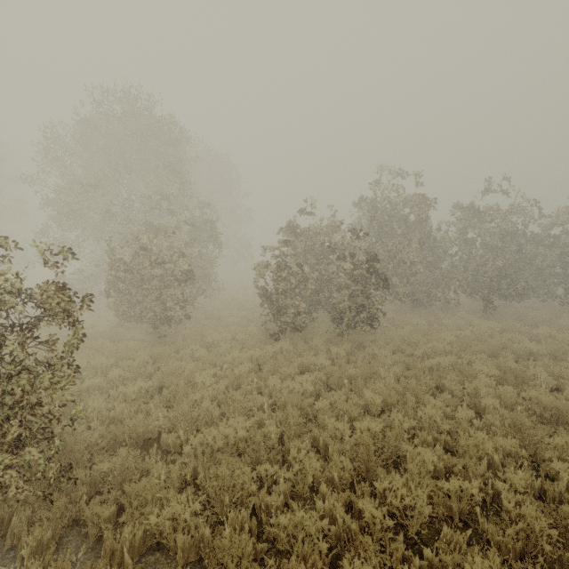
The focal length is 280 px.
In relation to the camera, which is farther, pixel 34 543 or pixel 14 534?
pixel 14 534

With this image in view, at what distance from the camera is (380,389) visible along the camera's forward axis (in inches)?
278

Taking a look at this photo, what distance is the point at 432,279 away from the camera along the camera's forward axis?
1605 cm

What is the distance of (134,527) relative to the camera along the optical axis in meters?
3.54

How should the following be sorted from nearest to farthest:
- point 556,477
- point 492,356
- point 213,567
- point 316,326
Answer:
point 213,567 → point 556,477 → point 492,356 → point 316,326

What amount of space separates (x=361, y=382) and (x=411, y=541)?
3653mm

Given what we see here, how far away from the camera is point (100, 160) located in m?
16.4

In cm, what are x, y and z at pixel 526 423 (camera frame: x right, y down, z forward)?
(449, 258, 528)

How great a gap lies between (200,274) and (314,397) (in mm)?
11965

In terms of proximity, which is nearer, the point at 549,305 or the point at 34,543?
the point at 34,543

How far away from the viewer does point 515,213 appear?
1482cm

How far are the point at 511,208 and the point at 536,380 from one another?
389 inches

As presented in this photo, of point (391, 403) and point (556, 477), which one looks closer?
point (556, 477)

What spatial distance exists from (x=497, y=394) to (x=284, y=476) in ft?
18.5

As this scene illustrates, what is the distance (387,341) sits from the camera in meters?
11.3

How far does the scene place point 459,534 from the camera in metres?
3.55

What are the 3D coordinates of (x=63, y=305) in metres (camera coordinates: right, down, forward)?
(-3.05, 0.29, 3.93)

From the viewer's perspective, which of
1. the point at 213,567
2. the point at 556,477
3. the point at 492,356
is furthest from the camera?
the point at 492,356

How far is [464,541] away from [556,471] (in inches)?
99.9

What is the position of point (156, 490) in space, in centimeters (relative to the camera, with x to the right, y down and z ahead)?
(-176, 283, 391)

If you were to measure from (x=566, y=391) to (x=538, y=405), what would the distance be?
1.33 metres

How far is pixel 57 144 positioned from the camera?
15.0 meters
